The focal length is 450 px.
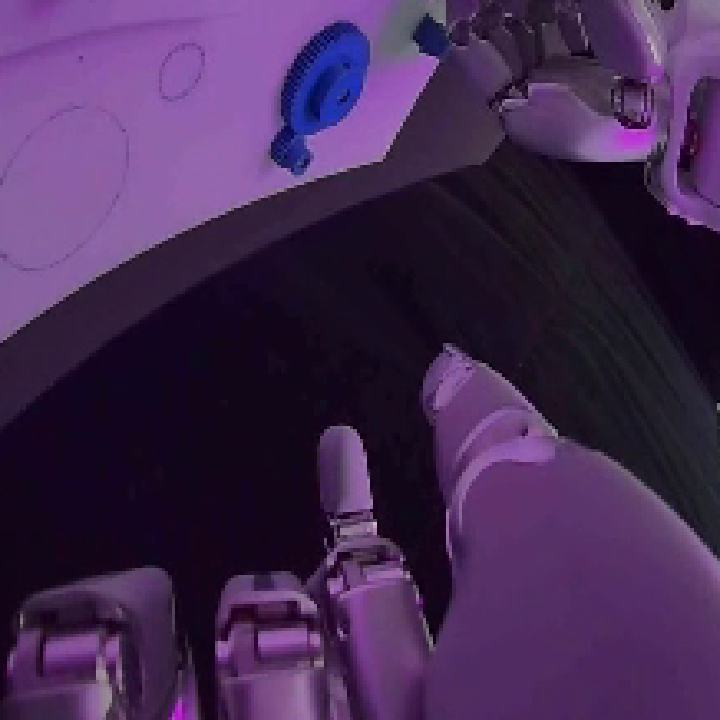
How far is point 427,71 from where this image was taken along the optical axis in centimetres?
37.0

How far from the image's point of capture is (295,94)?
9.98 inches

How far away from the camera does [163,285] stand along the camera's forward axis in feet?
1.06

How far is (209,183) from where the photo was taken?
0.874ft

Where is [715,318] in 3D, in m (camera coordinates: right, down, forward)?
(1.989, -0.333, 2.072)

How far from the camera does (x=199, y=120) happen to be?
224 millimetres

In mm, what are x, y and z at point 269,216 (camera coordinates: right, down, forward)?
(-78, -99, 387)

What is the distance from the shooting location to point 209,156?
0.25 m

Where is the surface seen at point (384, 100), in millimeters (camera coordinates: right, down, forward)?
(13, -172, 362)

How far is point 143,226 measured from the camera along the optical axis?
0.24m

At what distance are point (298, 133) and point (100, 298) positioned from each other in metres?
0.14

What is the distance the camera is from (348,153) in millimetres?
383

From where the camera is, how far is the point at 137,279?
11.47 inches
